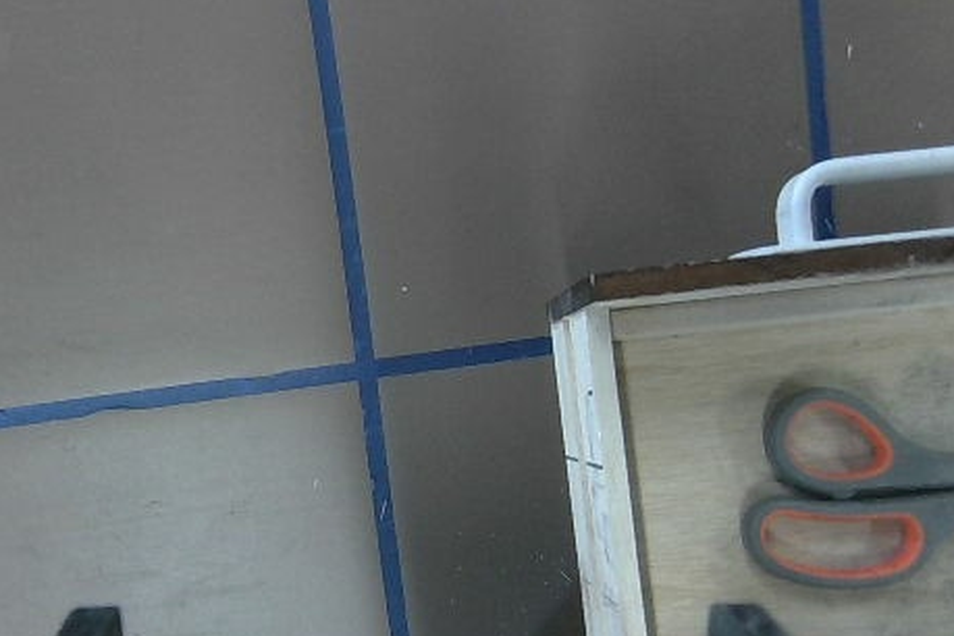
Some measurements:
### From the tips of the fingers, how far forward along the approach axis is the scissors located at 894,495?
0.226 m

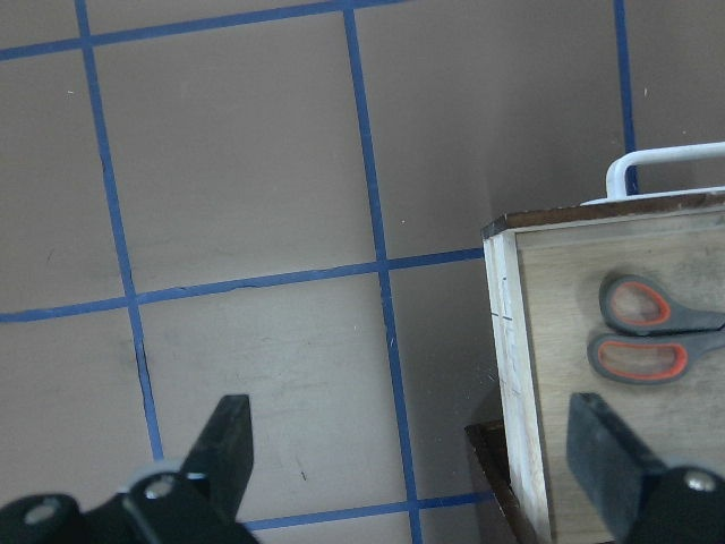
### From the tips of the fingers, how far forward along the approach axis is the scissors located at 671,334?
0.225 m

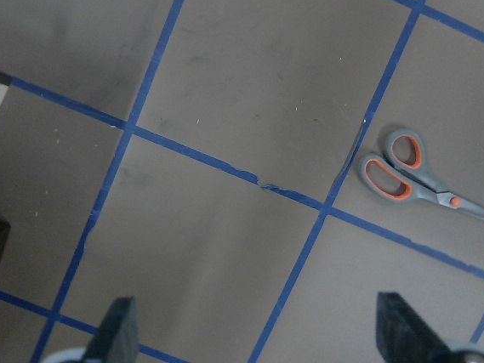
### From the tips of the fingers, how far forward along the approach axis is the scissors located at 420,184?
0.289 m

